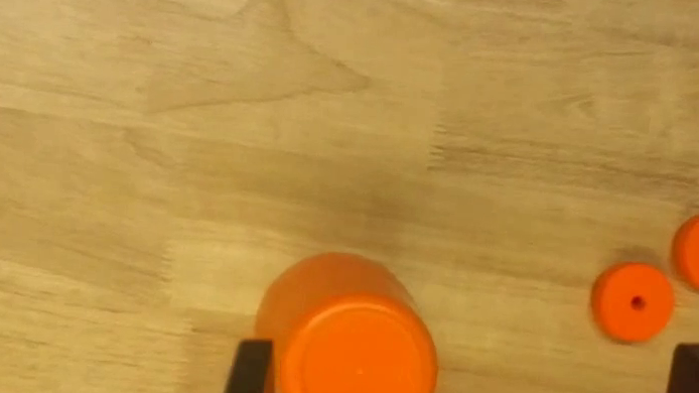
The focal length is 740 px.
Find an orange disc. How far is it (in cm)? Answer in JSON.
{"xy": [631, 290], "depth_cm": 34.5}
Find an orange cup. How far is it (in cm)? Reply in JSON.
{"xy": [339, 320], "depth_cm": 26.0}
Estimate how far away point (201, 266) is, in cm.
33.7
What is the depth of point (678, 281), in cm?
35.8
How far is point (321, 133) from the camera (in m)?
0.336
